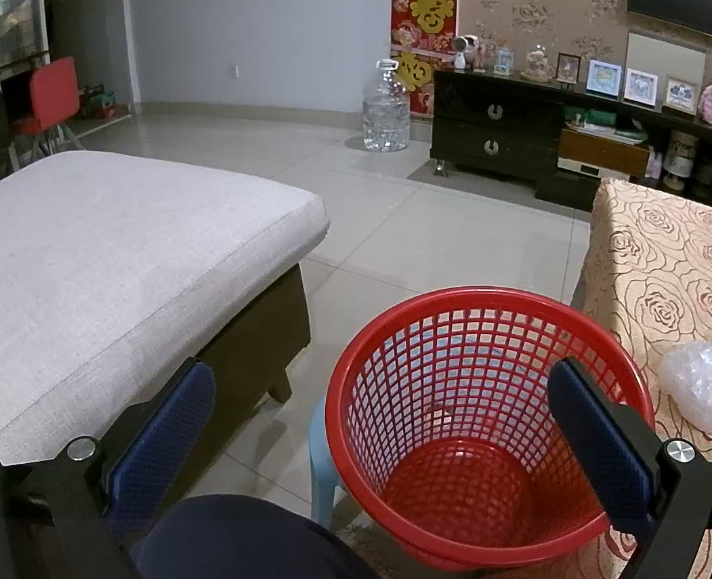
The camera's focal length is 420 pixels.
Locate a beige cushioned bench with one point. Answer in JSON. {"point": [40, 286]}
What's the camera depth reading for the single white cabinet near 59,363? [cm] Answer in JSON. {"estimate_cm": null}
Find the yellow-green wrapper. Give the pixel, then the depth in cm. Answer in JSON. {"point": null, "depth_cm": null}
